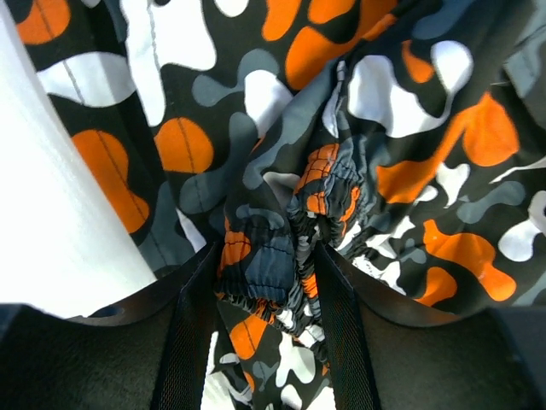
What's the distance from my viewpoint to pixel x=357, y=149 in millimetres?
140
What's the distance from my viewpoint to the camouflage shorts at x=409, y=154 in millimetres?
140
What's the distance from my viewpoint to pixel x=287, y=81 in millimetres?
145
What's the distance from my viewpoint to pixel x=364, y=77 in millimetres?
135
